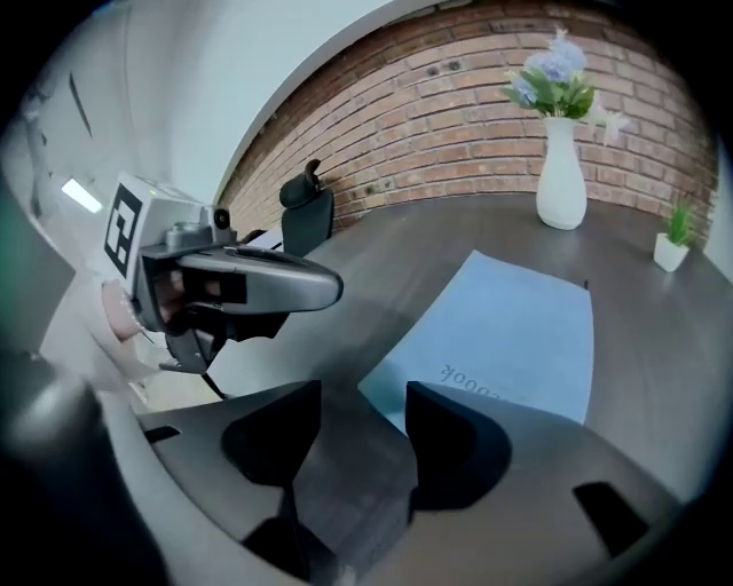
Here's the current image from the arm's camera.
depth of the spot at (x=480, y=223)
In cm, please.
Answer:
31.0
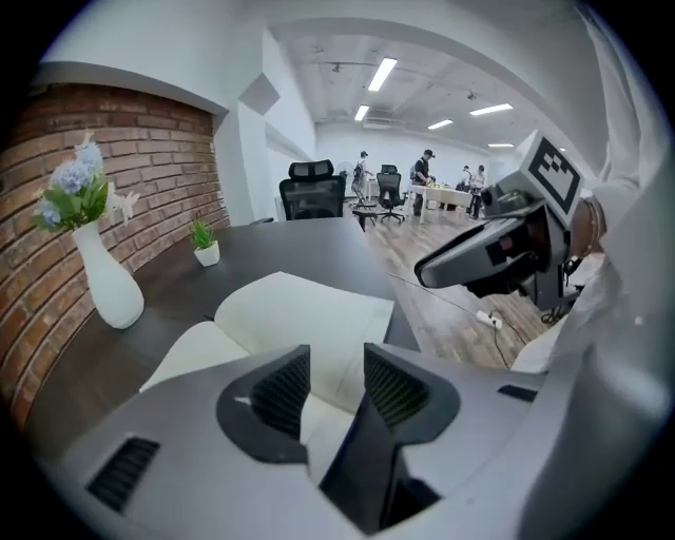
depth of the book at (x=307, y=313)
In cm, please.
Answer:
19.9
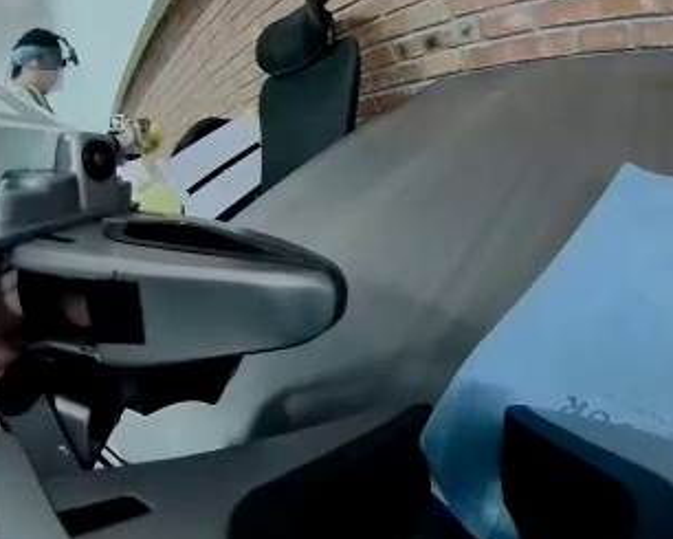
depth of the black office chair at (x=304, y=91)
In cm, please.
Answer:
72.4
